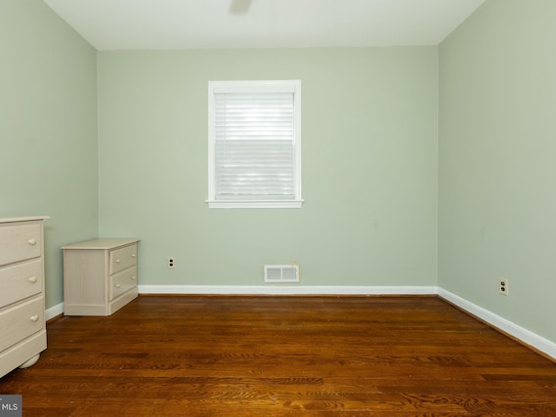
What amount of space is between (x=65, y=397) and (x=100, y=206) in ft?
6.73

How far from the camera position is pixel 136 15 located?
242 centimetres

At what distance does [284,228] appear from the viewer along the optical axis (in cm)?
302

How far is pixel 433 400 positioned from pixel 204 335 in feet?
4.78

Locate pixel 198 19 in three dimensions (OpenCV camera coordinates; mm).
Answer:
(-711, -1692, 2487)

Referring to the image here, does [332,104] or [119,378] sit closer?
[119,378]

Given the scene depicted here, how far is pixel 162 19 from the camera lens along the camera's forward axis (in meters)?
2.47

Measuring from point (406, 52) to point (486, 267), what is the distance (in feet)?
7.33

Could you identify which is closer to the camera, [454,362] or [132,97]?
[454,362]

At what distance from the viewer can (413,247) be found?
304 cm

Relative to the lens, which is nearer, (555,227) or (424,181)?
(555,227)

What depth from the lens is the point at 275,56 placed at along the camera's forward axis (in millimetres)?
2964

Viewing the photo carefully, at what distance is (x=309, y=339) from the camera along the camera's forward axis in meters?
2.03

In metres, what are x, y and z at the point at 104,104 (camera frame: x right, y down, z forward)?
(-1.86, -1.12, 2.93)

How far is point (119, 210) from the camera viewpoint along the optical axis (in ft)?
9.69

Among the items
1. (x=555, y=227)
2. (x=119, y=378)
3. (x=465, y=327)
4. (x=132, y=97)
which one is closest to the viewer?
(x=119, y=378)

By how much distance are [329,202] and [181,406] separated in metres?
2.21

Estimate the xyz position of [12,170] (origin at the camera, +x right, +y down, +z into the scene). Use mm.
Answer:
(-1929, -276, 1962)

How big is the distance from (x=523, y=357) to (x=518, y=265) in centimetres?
62

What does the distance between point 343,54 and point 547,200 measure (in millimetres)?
2189

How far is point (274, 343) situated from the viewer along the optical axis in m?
1.96

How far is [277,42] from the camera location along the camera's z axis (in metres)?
2.87

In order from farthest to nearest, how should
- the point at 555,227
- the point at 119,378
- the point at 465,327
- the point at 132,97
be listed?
the point at 132,97
the point at 465,327
the point at 555,227
the point at 119,378
